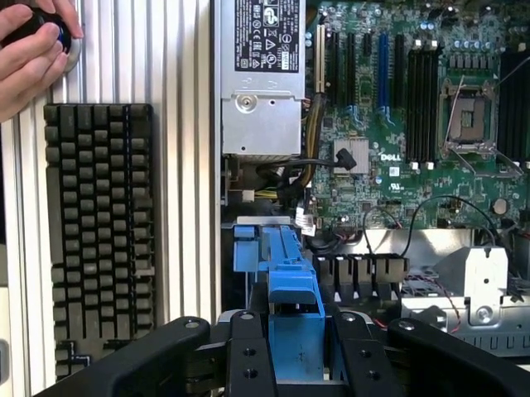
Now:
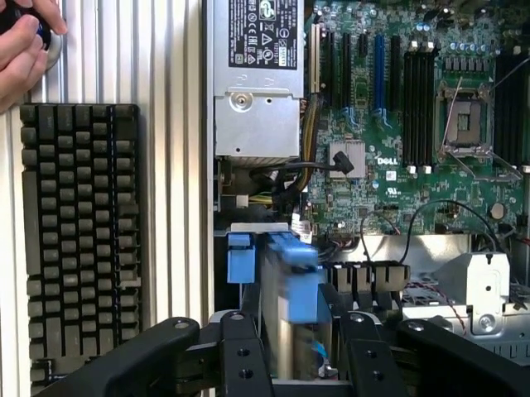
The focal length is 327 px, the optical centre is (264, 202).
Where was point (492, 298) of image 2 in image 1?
[490, 290]
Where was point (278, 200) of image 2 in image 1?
[283, 195]
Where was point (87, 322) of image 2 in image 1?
[105, 307]
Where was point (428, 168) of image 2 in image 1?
[431, 164]
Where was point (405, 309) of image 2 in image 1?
[404, 300]
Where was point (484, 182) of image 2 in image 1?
[486, 178]
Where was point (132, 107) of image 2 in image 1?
[146, 106]
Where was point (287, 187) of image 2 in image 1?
[292, 182]
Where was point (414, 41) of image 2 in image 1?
[418, 40]
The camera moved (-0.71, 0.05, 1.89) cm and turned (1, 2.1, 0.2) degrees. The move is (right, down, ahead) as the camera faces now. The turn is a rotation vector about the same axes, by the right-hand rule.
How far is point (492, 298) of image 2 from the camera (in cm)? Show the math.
Same point in image 1: (490, 290)
Lens distortion: small
Without the rotation = (490, 290) rotated by (-1, -2.1, -0.2) degrees = (474, 293)
Shift in x = 474 - 492 = -18 px
Pixels from centre = 474 - 264 = 210 px
Depth = (focal length * move right - pixels from centre * move ahead) / shift = (327 * (-0.71) - 210 * 1.89) / (-18) = (-232.17 - 396.9) / (-18) = -629.07 / (-18) = 34.9 cm
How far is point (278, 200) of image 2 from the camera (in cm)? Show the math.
Same point in image 1: (283, 195)
Lens distortion: small
Without the rotation = (283, 195) rotated by (-1, -2.1, -0.2) degrees = (271, 201)
Shift in x = 271 - 278 = -7 px, too small to triangulate
Depth ≈ 32.5 cm
